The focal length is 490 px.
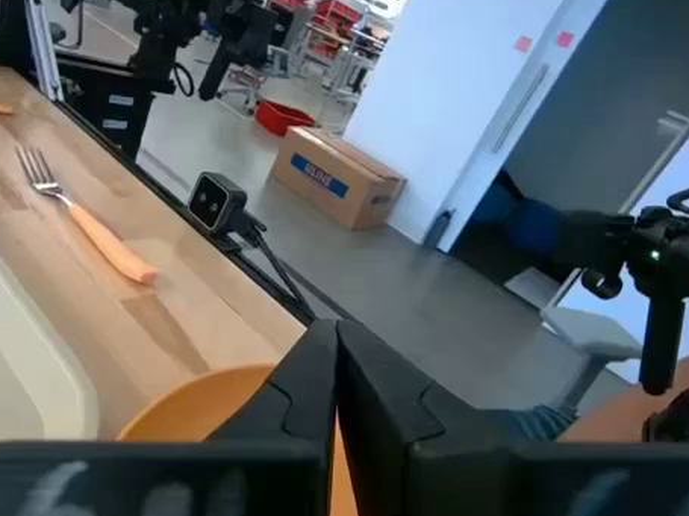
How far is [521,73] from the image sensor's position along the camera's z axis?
295.7 centimetres

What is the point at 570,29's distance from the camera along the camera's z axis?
298.5 cm

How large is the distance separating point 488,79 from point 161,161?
196.5 centimetres

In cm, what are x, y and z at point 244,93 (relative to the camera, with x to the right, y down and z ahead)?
(-85.2, -139.9, 409.0)

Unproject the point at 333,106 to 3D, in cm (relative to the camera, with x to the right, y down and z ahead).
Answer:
(-10.5, -137.0, 445.2)

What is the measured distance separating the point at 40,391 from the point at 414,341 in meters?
2.012

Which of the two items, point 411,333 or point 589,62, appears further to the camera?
point 589,62

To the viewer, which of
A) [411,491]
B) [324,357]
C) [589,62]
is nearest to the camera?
[411,491]

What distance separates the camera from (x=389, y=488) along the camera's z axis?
69mm

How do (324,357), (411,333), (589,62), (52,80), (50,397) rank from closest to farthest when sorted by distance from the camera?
(324,357)
(50,397)
(52,80)
(411,333)
(589,62)

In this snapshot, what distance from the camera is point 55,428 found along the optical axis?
0.231 m

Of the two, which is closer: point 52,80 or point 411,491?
point 411,491

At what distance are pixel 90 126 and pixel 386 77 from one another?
2.927 m

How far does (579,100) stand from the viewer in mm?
3465

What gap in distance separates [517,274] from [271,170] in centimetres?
193.5

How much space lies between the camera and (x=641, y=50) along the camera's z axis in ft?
10.781

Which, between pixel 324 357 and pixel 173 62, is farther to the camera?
pixel 173 62

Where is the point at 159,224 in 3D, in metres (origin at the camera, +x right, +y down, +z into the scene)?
(-0.178, -0.032, 0.456)

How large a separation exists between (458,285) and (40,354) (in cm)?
290.3

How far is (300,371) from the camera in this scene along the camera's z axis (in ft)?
0.254

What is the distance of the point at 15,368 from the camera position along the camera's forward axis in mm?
249

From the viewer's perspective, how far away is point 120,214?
440mm

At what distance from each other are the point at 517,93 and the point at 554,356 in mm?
1550
